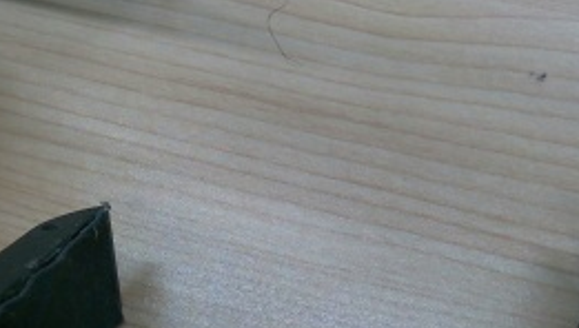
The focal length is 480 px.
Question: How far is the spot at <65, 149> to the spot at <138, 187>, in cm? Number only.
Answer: 2.2

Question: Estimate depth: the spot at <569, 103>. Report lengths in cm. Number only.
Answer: 11.8

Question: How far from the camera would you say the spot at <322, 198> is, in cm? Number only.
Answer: 10.8

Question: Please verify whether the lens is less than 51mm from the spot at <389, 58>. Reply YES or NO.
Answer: NO.

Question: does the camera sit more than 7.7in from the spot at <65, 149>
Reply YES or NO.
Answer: NO.

